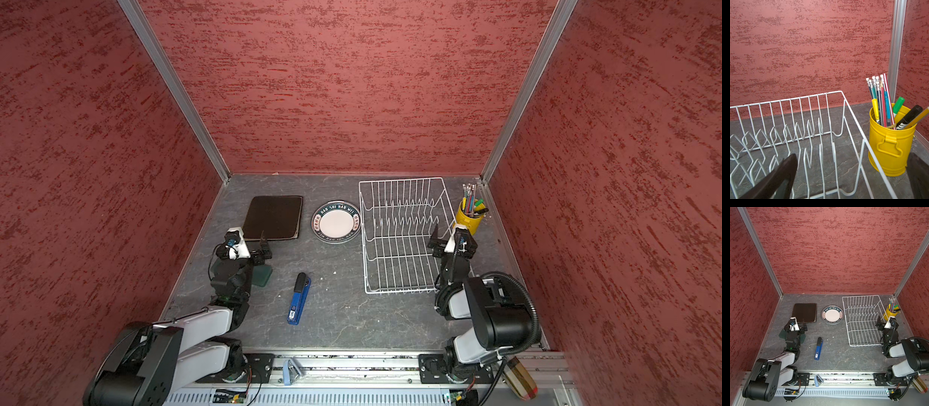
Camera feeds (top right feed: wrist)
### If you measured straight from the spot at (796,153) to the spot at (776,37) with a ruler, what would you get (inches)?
14.4 inches.

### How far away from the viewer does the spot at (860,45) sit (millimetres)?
436 millimetres.

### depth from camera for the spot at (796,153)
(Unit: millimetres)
316 millimetres.

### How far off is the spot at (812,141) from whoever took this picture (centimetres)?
34.6 centimetres.

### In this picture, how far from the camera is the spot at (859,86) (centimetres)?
50.7 centimetres.

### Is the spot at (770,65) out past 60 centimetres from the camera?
No.

